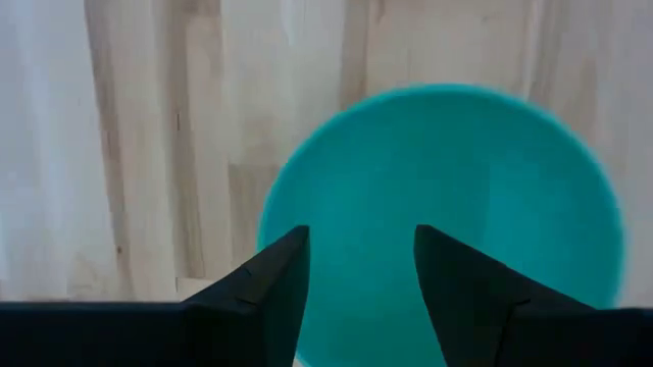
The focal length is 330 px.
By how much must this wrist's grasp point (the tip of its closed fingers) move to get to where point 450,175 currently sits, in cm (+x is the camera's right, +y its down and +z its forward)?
(6.0, -2.6, 8.3)

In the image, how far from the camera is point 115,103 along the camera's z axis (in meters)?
0.224

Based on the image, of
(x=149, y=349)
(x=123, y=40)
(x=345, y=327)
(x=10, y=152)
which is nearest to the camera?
(x=149, y=349)

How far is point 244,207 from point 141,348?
196 mm

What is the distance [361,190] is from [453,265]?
115mm

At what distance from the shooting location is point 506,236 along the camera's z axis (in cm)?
19.2

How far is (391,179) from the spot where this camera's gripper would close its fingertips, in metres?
0.091

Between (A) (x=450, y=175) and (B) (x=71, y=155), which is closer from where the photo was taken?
(A) (x=450, y=175)

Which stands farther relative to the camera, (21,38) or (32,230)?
(32,230)

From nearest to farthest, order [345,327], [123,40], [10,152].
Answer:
[345,327]
[123,40]
[10,152]

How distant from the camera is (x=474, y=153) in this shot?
0.601ft

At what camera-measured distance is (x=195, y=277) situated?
242 mm

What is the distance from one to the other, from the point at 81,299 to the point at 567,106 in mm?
368

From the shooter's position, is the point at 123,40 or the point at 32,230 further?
the point at 32,230

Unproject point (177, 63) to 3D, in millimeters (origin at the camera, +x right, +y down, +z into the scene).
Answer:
(-100, -81, 214)

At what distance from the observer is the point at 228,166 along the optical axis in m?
0.224

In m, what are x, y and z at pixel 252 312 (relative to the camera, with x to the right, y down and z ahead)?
(-0.013, 0.021, 0.056)

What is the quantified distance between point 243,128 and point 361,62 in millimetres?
87

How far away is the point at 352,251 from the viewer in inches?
7.79

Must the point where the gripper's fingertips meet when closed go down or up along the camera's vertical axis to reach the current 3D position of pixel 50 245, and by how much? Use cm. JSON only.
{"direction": "down", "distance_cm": 2.5}

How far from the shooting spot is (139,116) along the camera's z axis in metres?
0.224

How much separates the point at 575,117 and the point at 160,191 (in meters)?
0.273

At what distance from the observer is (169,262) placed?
0.793ft

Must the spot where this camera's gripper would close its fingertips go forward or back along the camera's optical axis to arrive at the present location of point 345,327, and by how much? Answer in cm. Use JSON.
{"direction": "forward", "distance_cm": 7.4}

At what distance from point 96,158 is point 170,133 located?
0.061 metres

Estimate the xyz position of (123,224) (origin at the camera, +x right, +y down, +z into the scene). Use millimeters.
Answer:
(-150, 27, 240)

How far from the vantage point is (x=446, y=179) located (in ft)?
0.635
